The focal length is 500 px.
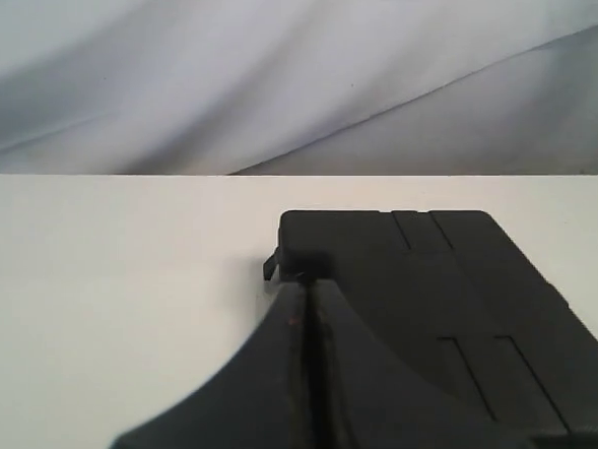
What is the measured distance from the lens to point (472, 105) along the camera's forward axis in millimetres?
942

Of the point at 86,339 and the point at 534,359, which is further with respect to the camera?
the point at 86,339

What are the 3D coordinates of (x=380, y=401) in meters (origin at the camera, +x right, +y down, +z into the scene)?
(0.011, 0.024, 0.068)

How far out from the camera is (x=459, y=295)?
375 mm

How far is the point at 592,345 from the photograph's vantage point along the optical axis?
1.091ft

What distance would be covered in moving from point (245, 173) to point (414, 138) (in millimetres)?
339

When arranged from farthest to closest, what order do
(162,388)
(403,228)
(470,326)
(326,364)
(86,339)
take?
(403,228), (86,339), (162,388), (470,326), (326,364)

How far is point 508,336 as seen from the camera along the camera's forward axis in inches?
13.25

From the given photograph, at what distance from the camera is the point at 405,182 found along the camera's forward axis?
68.5 centimetres

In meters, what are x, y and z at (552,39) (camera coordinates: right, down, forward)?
(0.456, -0.333, 0.892)

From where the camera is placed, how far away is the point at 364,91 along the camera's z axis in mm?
910

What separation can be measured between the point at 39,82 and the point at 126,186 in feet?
1.167

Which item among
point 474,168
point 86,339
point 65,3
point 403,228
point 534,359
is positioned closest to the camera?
point 534,359

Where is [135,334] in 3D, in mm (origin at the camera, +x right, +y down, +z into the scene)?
(-133, 89, 414)

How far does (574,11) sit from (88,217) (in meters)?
0.864

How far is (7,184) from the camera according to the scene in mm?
657

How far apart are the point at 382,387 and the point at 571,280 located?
0.492 m

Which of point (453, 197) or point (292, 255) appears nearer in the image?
point (292, 255)

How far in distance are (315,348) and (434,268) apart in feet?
1.057

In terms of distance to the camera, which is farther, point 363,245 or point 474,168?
point 474,168

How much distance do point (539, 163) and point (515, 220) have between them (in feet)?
1.622

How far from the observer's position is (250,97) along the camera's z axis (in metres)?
0.898

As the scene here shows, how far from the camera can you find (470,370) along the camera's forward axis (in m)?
0.309
